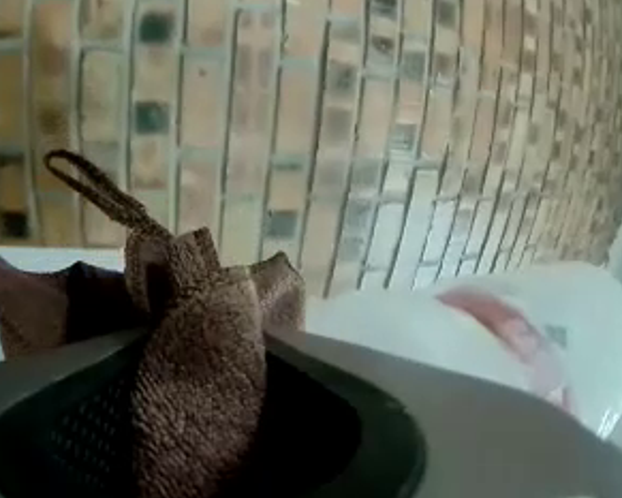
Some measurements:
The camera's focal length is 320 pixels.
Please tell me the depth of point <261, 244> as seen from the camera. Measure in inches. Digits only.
17.8
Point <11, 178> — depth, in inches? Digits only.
10.5
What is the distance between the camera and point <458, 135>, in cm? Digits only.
52.1
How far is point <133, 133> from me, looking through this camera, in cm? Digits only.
31.0
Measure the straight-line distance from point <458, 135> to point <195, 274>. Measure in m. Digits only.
0.542
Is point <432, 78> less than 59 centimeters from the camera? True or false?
True.
